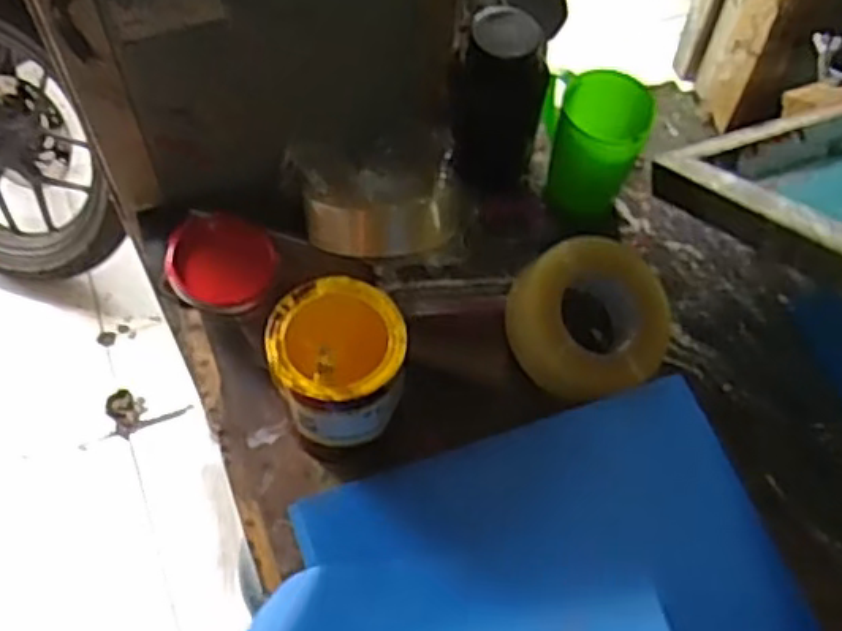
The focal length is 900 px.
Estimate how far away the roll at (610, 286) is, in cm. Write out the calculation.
Endpoints: (504, 319), (672, 319)
Actual span ≈ 15.9 cm
Apparent span = 672 − 504 = 168 px
Depth = focal length × actual span / apparent span = 900 × 15.9 / 168 = 85.2 cm
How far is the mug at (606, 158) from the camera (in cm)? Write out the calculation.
Endpoints: (614, 70), (580, 228)
Actual span ≈ 16.3 cm
Apparent span = √((614 − 580)² + (228 − 70)²) = 162 px
Depth = focal length × actual span / apparent span = 900 × 16.3 / 162 = 90.6 cm
